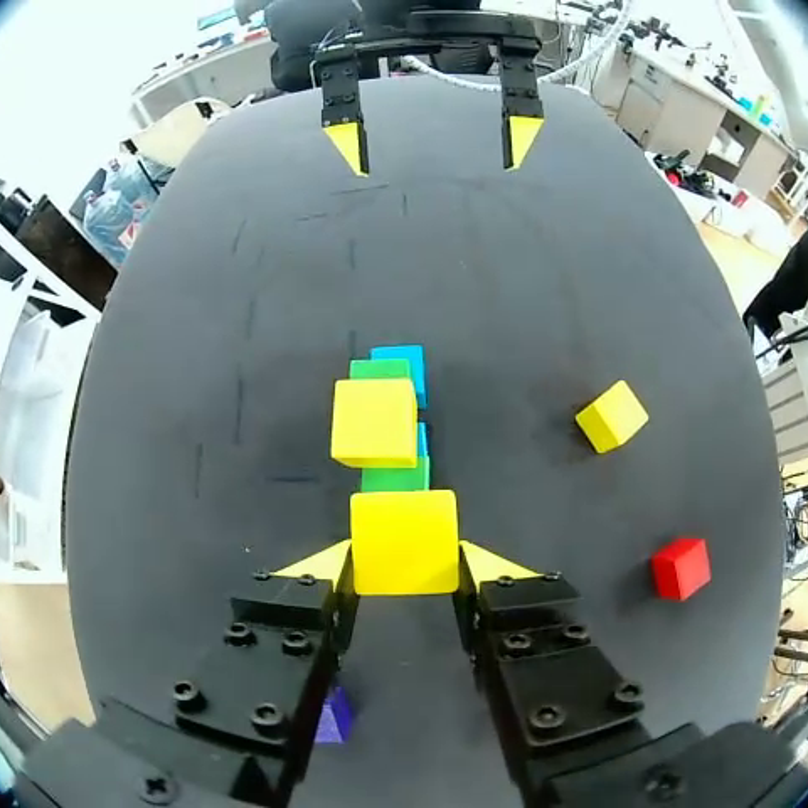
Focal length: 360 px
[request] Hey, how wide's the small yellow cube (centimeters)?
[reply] 3.5 centimeters
